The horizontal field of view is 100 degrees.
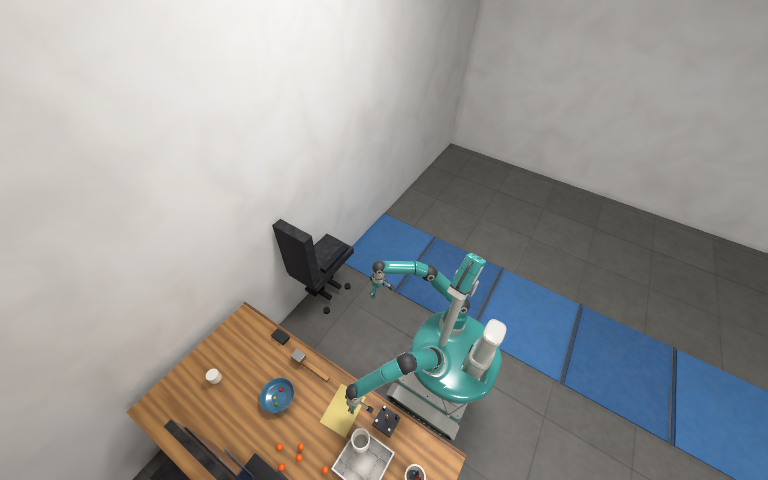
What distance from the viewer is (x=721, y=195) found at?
3561 mm

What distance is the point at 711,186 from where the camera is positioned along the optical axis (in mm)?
3559

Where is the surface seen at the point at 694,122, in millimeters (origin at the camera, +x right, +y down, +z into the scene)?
(3166, -1198, 3307)

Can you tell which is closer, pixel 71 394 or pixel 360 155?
pixel 71 394

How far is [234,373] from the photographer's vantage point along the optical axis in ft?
6.118

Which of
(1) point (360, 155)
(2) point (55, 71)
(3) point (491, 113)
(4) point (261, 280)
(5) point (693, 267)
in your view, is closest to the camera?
(2) point (55, 71)

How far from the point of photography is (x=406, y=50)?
2.760 m

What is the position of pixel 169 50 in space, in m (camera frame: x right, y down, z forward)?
(-0.839, -0.742, 1.269)

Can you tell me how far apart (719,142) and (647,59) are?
3.724 feet

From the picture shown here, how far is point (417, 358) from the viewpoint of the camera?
146.8 centimetres

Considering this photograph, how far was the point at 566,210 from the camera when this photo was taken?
4035 millimetres

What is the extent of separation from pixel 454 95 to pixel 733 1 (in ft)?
8.254

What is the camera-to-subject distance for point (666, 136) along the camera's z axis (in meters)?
3.501

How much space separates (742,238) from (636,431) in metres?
2.943

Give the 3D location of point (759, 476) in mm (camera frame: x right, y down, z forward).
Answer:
(2586, 1629, 2234)

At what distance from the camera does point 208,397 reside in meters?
1.775

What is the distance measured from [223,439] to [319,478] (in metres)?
0.530

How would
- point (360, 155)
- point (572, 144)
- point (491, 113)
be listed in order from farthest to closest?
1. point (491, 113)
2. point (572, 144)
3. point (360, 155)

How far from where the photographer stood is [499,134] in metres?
4.488

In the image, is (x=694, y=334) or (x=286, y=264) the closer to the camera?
(x=286, y=264)

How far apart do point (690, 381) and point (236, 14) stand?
4012 millimetres

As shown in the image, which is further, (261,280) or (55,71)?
(261,280)

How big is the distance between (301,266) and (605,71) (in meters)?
3.711
